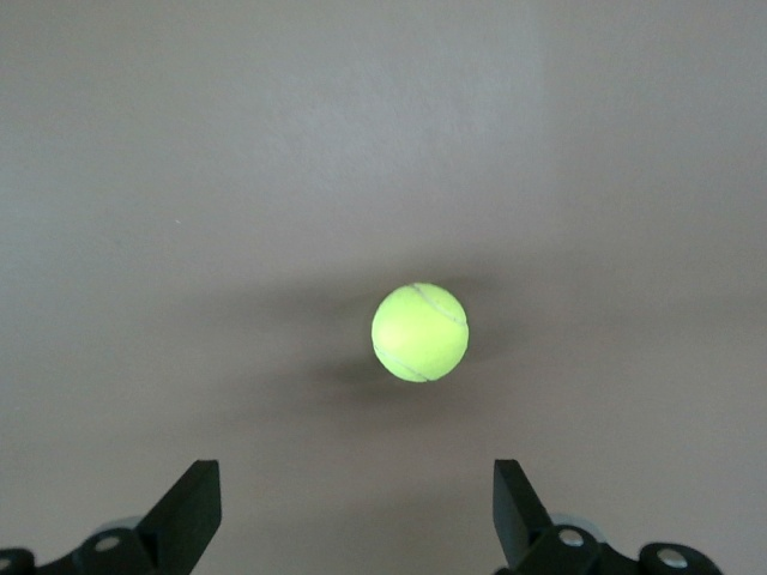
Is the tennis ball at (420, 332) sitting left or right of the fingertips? Right
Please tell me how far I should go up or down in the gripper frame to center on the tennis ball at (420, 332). Up by 2.5 centimetres
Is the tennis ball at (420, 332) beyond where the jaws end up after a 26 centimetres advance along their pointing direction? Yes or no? No
